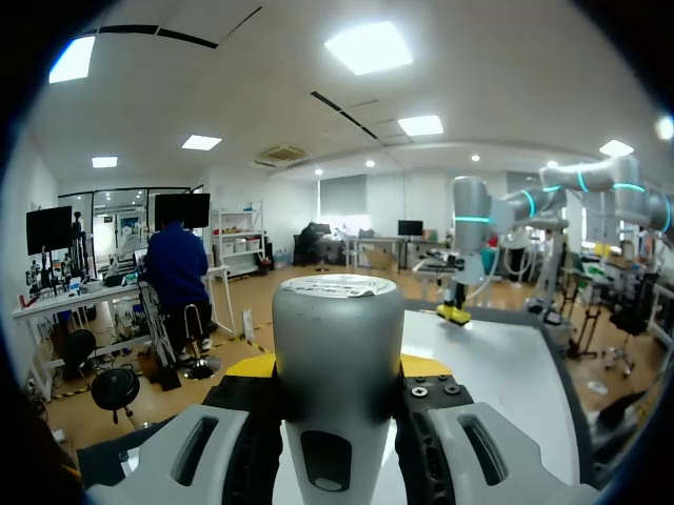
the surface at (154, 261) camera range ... 3.5 ft
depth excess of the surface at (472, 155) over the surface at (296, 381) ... 11.0 ft
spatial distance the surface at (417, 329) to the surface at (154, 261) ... 5.0 ft
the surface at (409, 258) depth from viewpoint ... 16.4 ft
